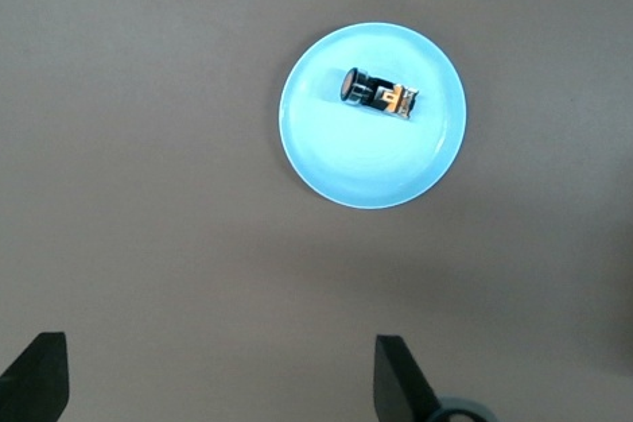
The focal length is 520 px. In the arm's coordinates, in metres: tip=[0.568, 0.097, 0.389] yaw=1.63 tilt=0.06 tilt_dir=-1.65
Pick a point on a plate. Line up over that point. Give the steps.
Plate: at (357, 169)
Going straight down, the gripper lands at: (265, 194)
Offset right in the image ≈ 0.097 m
Offset up in the image ≈ 0.025 m
Image right, in the arm's axes = (cos(yaw), sin(yaw)) = (cos(1.63), sin(1.63)) = (-0.059, 0.998)
Image up, in the arm's axes = (-sin(yaw), cos(yaw)) = (-0.998, -0.059)
Move = offset right × image right + offset up × image up = 0.097 × (-0.059, 0.998) + 0.025 × (-0.998, -0.059) = (-0.031, 0.095) m
Goal = tip + move = (0.568, 0.097) + (-0.031, 0.095) = (0.537, 0.192) m
Length of the move = √((-0.031)² + 0.095²) = 0.100 m
Already lined up (within 0.02 m)? 0.100 ≥ 0.02, so no
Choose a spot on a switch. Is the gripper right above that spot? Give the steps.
Switch: at (381, 92)
Going straight down, the gripper lands at: (265, 194)
Offset right in the image ≈ 0.115 m
Offset up in the image ≈ 0.102 m
Image right, in the arm's axes = (cos(yaw), sin(yaw)) = (cos(1.63), sin(1.63)) = (-0.059, 0.998)
Image up, in the arm's axes = (-sin(yaw), cos(yaw)) = (-0.998, -0.059)
Move = offset right × image right + offset up × image up = 0.115 × (-0.059, 0.998) + 0.102 × (-0.998, -0.059) = (-0.109, 0.109) m
Goal = tip + move = (0.568, 0.097) + (-0.109, 0.109) = (0.459, 0.206) m
Length of the move = √((-0.109)² + 0.109²) = 0.154 m
Lined up (within 0.02 m)? 0.154 ≥ 0.02, so no
